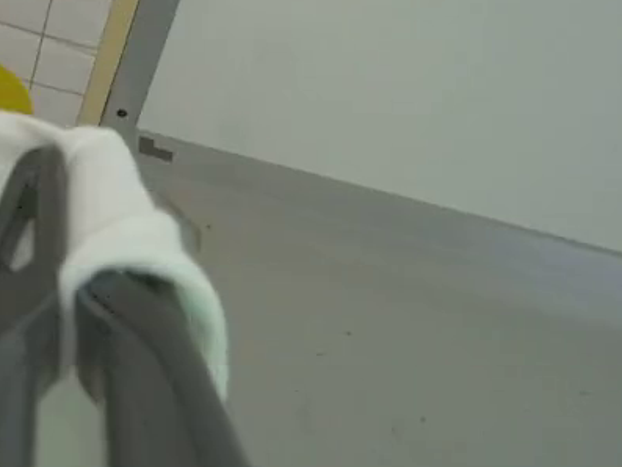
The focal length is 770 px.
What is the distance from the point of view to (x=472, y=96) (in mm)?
916

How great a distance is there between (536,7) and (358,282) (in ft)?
1.169

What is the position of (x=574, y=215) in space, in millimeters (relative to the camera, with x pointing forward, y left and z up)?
(1054, -293, 28)

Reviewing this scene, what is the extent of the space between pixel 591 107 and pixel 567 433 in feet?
1.118

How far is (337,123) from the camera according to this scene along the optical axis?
3.026 feet

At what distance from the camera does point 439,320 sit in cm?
100.2

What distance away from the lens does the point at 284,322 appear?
2.927ft

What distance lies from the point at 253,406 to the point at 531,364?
0.363m

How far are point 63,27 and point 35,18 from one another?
2.5 cm

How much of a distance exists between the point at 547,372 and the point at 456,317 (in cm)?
10.5

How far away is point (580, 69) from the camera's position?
907 millimetres

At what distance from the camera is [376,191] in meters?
1.023

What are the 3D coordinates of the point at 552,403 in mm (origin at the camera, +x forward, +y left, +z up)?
(983, -241, -174)

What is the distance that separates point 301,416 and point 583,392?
35.5 cm

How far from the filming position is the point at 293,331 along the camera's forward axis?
2.928 feet

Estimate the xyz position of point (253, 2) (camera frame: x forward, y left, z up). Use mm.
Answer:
(800, 52, 236)

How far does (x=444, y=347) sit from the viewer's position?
0.972m

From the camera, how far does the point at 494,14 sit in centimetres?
84.7
